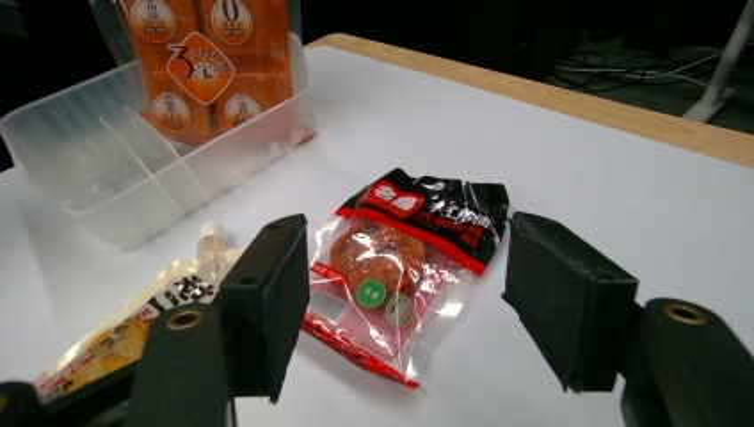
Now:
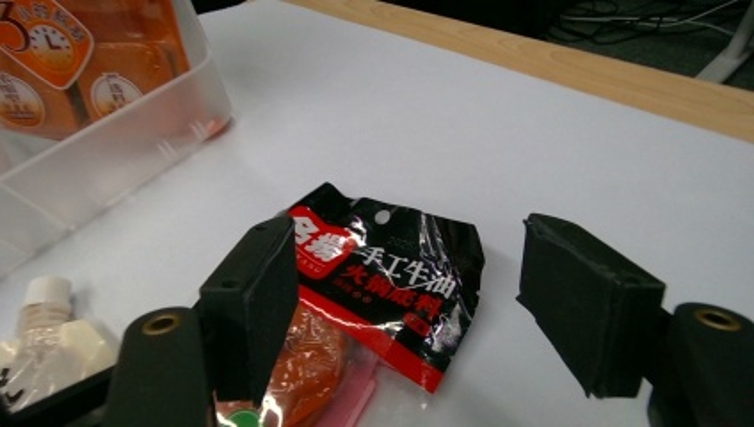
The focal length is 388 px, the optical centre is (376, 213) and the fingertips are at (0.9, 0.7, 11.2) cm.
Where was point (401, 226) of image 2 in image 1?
[452, 190]
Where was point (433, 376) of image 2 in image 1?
[479, 267]
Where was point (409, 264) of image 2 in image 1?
[460, 211]
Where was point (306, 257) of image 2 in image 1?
[392, 207]
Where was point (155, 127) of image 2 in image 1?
[268, 133]
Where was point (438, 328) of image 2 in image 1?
[481, 242]
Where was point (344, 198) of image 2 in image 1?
[409, 178]
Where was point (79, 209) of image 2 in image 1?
[216, 186]
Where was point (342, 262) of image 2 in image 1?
[416, 210]
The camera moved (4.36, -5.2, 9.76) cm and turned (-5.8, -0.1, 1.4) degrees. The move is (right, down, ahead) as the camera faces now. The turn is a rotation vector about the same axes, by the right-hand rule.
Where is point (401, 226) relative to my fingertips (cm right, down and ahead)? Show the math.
Match in image 1: (452, 190)
Lens distortion: small
Without the rotation = (452, 190) rotated by (5.8, 0.1, -1.4) degrees = (453, 148)
Shift in y = 148 - 226 = -78 px
Pixels from centre = 148 - 213 = -65 px
Depth = (focal length * move down - pixels from centre * move ahead) / shift = (388 * (-5.2) - (-65) * 9.76) / (-78) = (-2017.6 - (-634.4)) / (-78) = -1383.2 / (-78) = 17.7 cm
Right of the camera = (x - centre x) * depth / focal length = (401 - 376) * 17.7 / 388 = 1.1 cm
Down from the camera = (y - centre y) * depth / focal length = (226 - 213) * 17.7 / 388 = 0.6 cm
From the fingertips = (right, down, depth) - fingertips = (1.1, 0.6, 17.7) - (0.9, 0.7, 11.2) = (0.2, -0.1, 6.5) cm
Would the fingertips close on that exact spot? no
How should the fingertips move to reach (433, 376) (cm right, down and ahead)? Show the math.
Match in image 1: (479, 267)
Lens distortion: small
Without the rotation = (479, 267) rotated by (5.8, 0.1, -1.4) degrees = (480, 225)
Shift in y = 225 - 376 = -151 px
Pixels from centre = 225 - 213 = 12 px
Depth = (focal length * move down - pixels from centre * move ahead) / shift = (388 * (-5.2) - 12 * 9.76) / (-151) = (-2017.6 - 117.12) / (-151) = -2134.72 / (-151) = 14.1 cm
Right of the camera = (x - centre x) * depth / focal length = (433 - 376) * 14.1 / 388 = 2.1 cm
Down from the camera = (y - centre y) * depth / focal length = (376 - 213) * 14.1 / 388 = 5.9 cm
From the fingertips = (right, down, depth) - fingertips = (2.1, 5.9, 14.1) - (0.9, 0.7, 11.2) = (1.2, 5.2, 2.9) cm
Would the fingertips close on that exact spot? no
